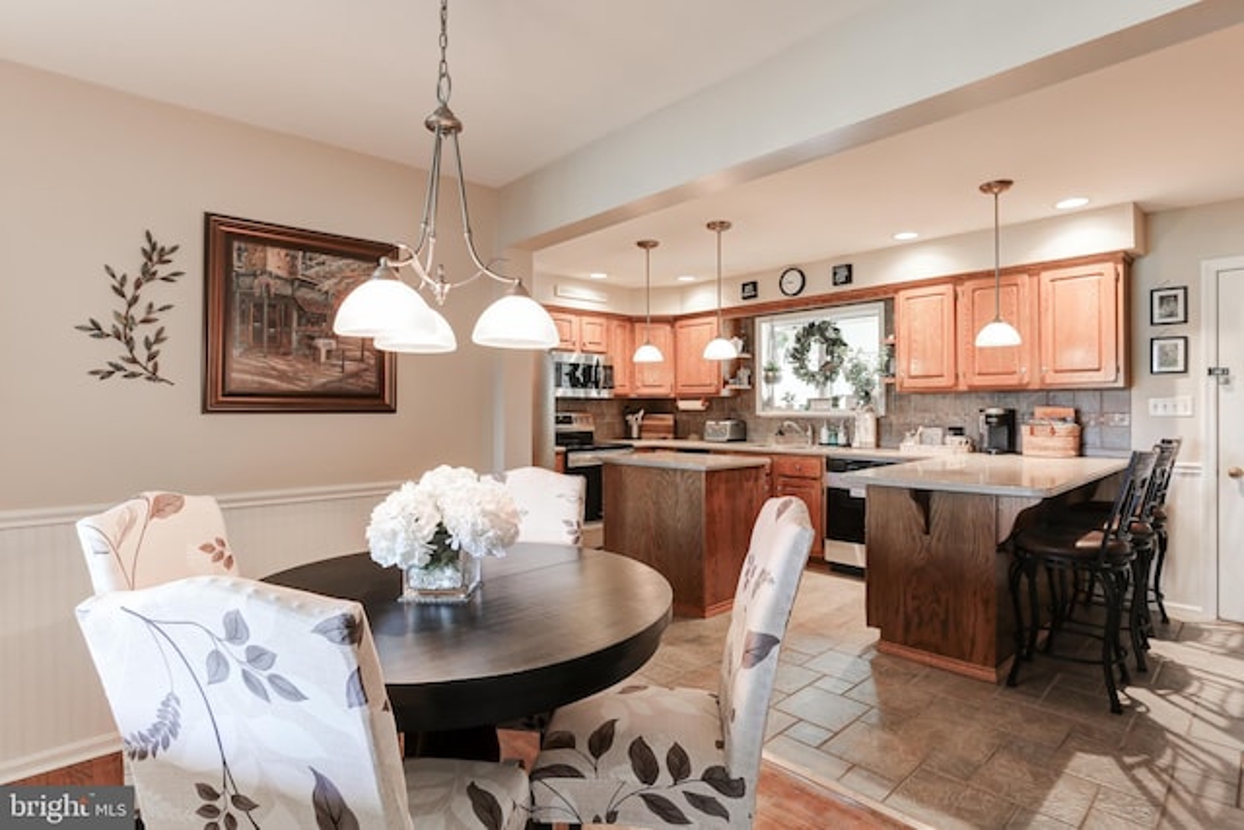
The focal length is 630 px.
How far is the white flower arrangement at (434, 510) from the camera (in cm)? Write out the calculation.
Opposite edges: (365, 531), (518, 506)
Real span: about 37.0 cm
Span in the image = sqrt((518 - 365)^2 + (531 - 506)^2) = 155 px
Distance = focal length * real span / span in the image = 630 * 37.0 / 155 = 150.4 cm
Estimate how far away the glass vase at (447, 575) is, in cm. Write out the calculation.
Opposite edges: (402, 578), (481, 577)
Real span: about 19.4 cm
Span in the image = sqrt((481 - 402)^2 + (578 - 577)^2) = 79 px
Distance = focal length * real span / span in the image = 630 * 19.4 / 79 = 154.7 cm
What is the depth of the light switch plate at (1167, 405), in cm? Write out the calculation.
Opposite edges: (1147, 408), (1192, 406)
Real span: about 27.3 cm
Span in the image = sqrt((1192 - 1147)^2 + (408 - 406)^2) = 45 px
Distance = focal length * real span / span in the image = 630 * 27.3 / 45 = 382.2 cm
